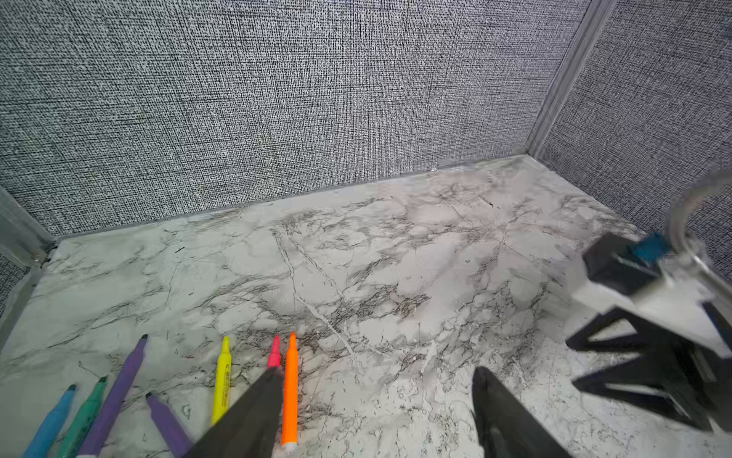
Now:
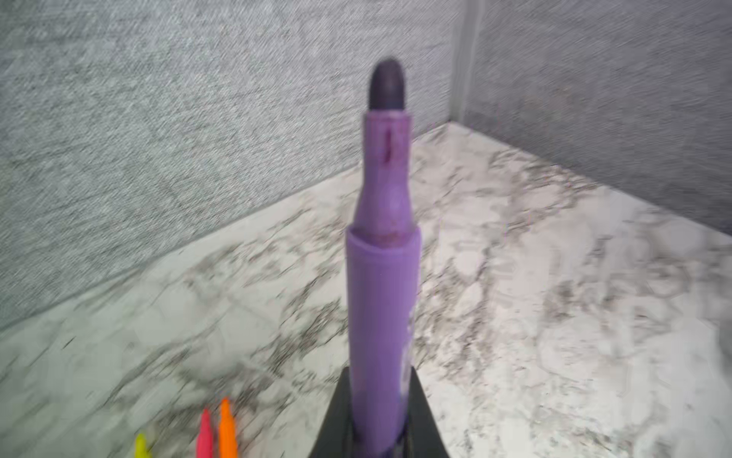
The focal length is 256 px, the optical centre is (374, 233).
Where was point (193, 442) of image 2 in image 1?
[264, 358]
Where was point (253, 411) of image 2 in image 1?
[313, 351]
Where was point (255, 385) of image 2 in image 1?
[317, 331]
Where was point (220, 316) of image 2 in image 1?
[295, 266]
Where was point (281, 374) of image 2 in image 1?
[340, 330]
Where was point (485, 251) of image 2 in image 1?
[543, 284]
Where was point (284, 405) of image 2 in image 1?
[339, 356]
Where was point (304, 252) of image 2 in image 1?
[372, 235]
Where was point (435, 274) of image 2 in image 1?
[489, 290]
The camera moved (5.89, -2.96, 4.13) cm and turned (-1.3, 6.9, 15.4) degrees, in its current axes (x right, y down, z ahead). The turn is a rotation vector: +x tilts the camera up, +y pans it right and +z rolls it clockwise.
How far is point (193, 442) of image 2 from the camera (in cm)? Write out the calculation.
Match in image 1: (264, 358)
Lens distortion: small, but non-square pixels can throw off triangulation
Depth: about 27.5 cm
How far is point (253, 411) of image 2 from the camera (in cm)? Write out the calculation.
Match in image 1: (313, 351)
Lens distortion: small, but non-square pixels can throw off triangulation
Depth: about 29.2 cm
